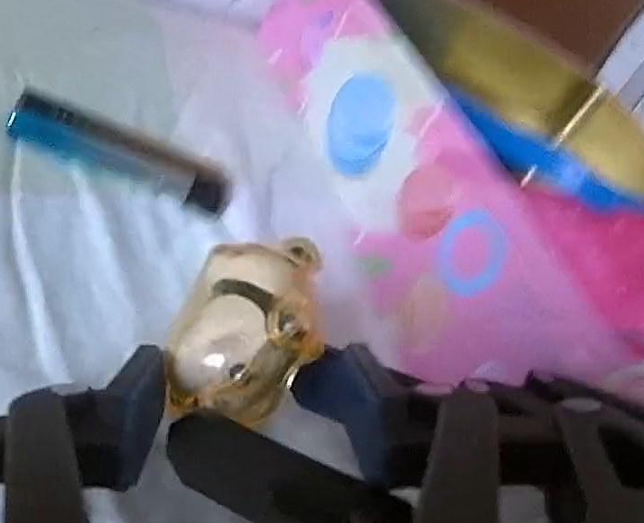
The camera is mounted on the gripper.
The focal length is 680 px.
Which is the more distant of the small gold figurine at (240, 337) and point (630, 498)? The small gold figurine at (240, 337).
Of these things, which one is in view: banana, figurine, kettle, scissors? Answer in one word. Figurine
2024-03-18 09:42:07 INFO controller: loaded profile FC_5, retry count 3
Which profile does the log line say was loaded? The log line says profile FC_5 was loaded.
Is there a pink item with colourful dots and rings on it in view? Yes, there is a pink item with dots and rings on the right side.
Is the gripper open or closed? The gripper's black fingers are open, with a shiny gold object between them.
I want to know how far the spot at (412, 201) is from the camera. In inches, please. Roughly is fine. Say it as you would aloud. Ten inches.
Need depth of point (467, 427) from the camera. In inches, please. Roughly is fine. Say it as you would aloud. Four inches.
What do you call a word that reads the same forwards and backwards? A palindrome
